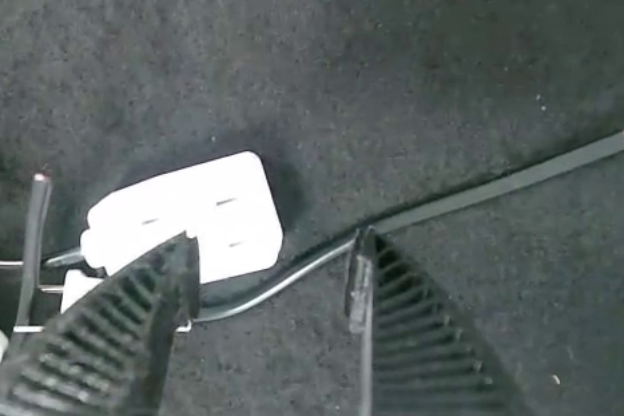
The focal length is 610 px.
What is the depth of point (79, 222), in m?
0.188
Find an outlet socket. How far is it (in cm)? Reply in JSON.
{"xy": [189, 213], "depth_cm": 15.9}
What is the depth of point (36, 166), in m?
0.187
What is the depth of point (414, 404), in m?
0.086
